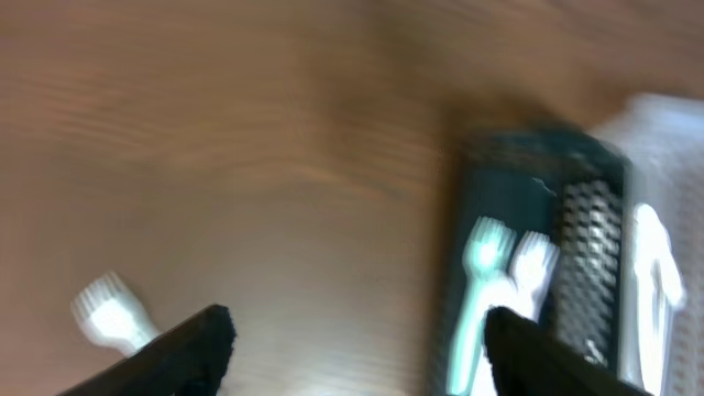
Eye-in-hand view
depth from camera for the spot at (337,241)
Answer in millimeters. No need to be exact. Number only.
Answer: 327
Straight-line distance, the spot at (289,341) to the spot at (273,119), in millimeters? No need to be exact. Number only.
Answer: 202
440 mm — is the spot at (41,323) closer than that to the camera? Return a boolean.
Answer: True
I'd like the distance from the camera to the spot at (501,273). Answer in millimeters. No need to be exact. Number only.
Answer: 334
